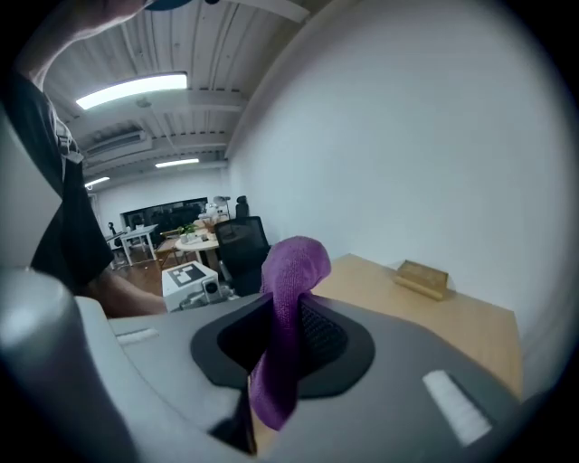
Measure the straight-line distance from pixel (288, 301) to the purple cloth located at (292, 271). ~2.3 centimetres
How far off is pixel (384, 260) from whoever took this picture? ~65.8 centimetres
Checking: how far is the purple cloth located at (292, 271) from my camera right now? ~10.2 centimetres
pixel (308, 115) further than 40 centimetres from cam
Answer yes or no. yes
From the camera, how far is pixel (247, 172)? ~235.4 centimetres
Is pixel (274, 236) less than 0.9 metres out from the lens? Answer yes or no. no
